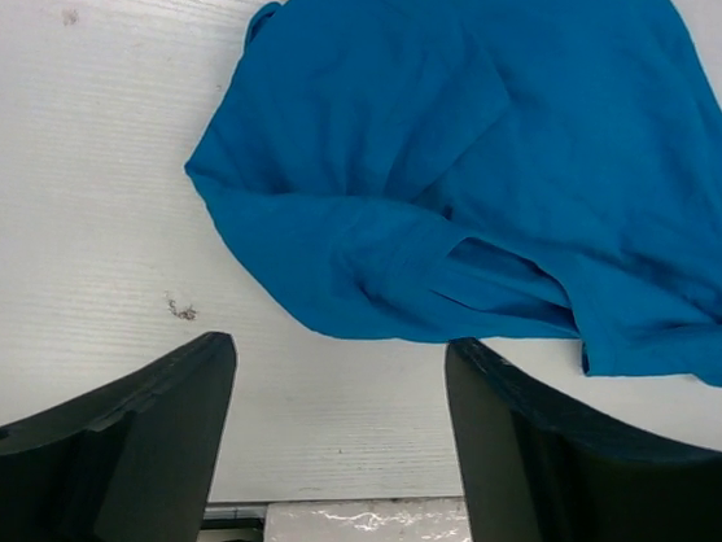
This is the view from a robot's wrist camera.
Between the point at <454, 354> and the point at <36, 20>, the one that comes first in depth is the point at <454, 354>.
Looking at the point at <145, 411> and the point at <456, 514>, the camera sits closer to the point at <145, 411>.
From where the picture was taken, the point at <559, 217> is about 30.1 centimeters away.
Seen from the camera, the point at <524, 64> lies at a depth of 27.1 centimeters.
